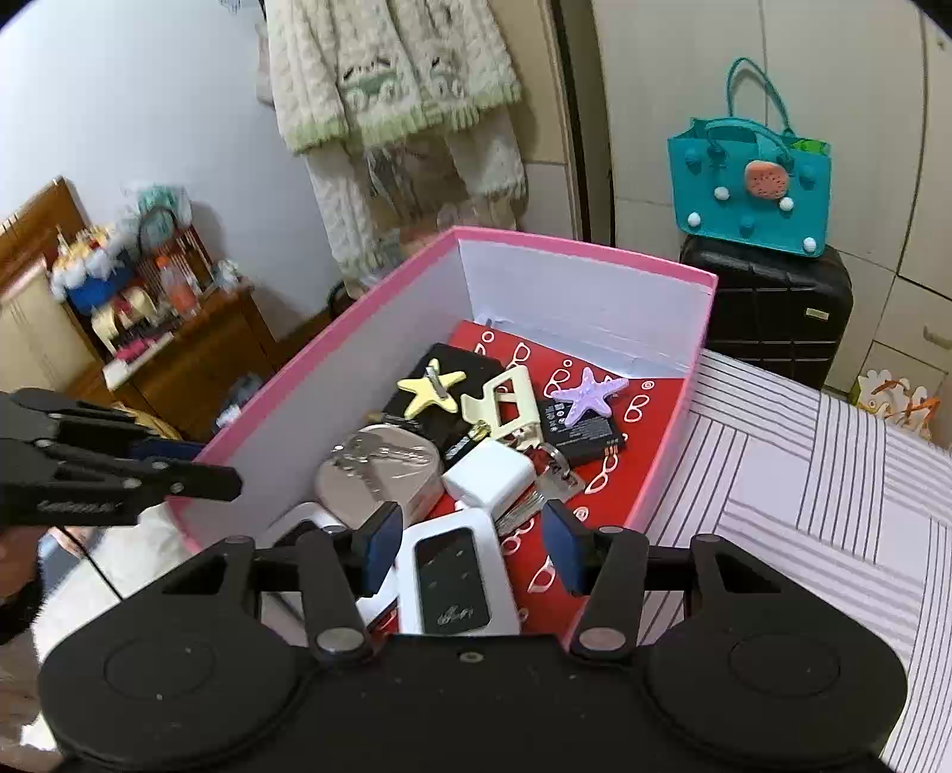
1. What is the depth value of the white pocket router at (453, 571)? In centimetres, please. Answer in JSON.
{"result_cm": 22.9}
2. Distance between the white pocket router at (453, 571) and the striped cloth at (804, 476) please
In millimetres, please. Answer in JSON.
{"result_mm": 255}
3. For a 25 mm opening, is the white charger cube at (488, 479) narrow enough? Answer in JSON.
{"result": false}
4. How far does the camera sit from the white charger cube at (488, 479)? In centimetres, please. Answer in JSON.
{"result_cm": 26.8}
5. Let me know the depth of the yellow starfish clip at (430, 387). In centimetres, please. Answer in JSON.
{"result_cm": 31.5}
